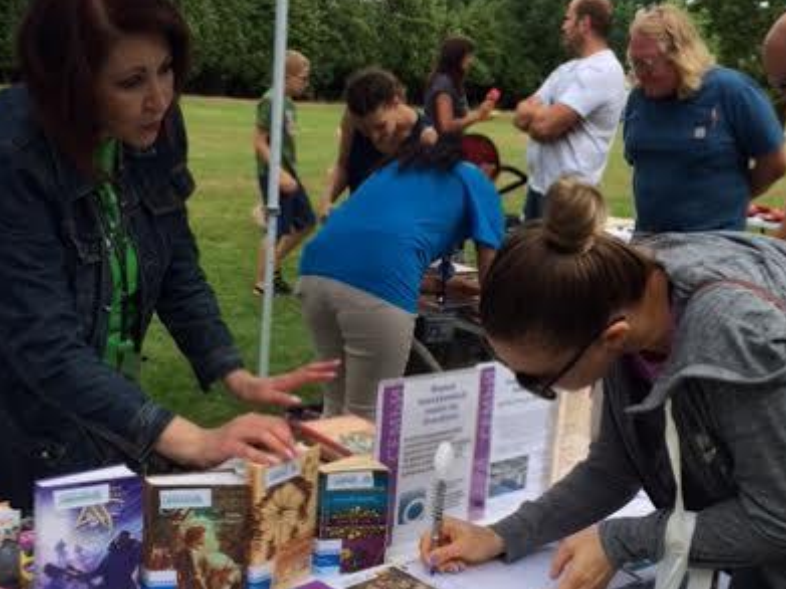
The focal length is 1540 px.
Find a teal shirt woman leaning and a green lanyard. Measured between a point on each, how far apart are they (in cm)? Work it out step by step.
Teal shirt woman leaning: pixel (390, 256), depth ≈ 346.6 cm
Green lanyard: pixel (119, 270), depth ≈ 223.2 cm
Offset across the image ≈ 41.6 cm
Depth offset = 346.6 − 223.2 = 123.4 cm
Distance = √(offset across the image² + depth offset²) = √(41.6² + 123.4²) = 130.2 cm
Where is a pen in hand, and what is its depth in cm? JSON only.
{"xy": [439, 495], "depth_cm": 221.2}
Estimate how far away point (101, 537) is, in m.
1.914
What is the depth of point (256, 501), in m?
1.993
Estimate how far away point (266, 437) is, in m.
1.997
